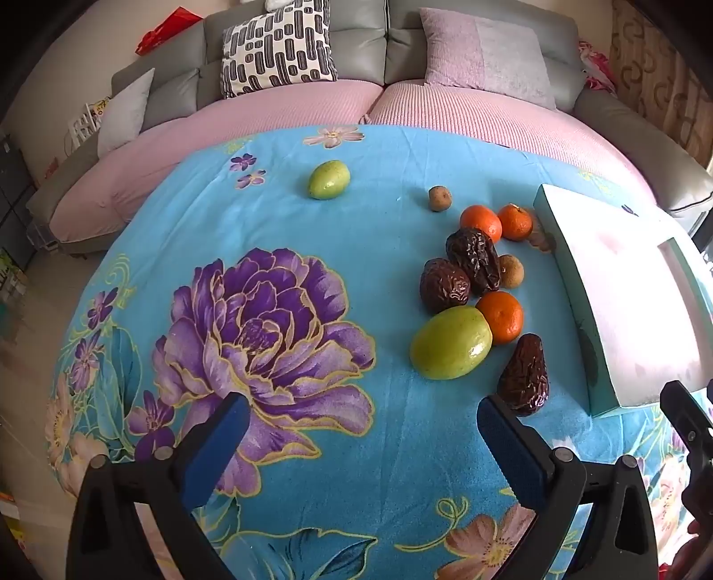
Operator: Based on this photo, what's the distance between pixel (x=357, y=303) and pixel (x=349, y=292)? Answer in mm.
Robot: I get 11 mm.
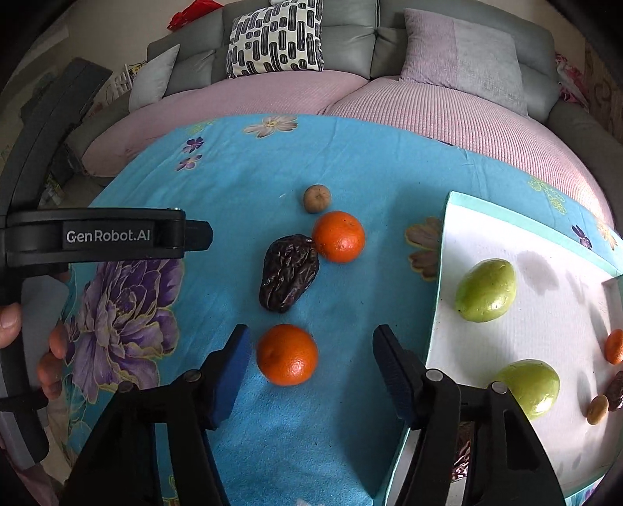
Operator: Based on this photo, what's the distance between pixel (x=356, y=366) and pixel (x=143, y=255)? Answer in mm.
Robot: I get 127 mm.
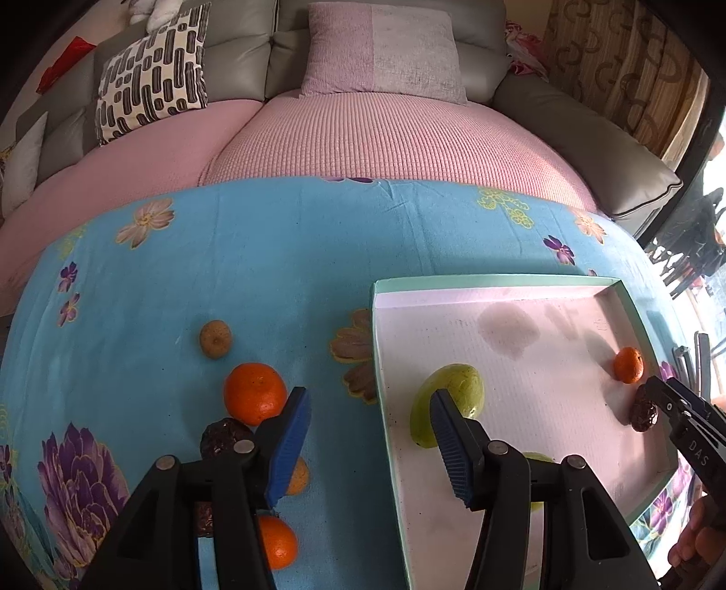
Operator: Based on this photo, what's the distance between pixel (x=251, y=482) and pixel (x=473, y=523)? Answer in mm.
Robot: I get 149 mm.
